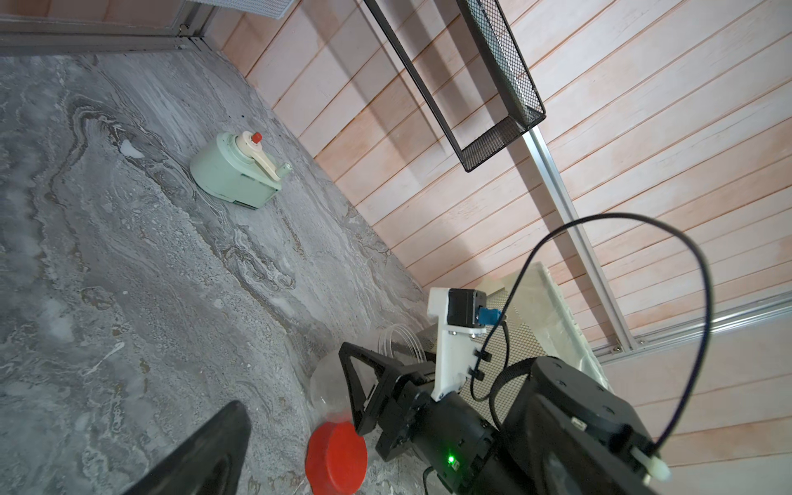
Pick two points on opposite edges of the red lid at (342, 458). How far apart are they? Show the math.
Actual size ~ 6.9 cm
Edges: (305, 458), (367, 458)
Size in the image = 367 - 305 = 62 px
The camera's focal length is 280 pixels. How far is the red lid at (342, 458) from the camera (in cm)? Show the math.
Distance from the camera = focal length * actual size / size in the image = 280 * 6.9 / 62 = 31.2 cm
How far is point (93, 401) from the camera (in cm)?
19.5
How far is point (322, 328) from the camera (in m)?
0.391
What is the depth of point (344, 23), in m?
0.471
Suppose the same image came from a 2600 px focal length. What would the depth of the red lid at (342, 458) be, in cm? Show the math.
Distance from the camera = focal length * actual size / size in the image = 2600 * 6.9 / 62 = 289.4 cm
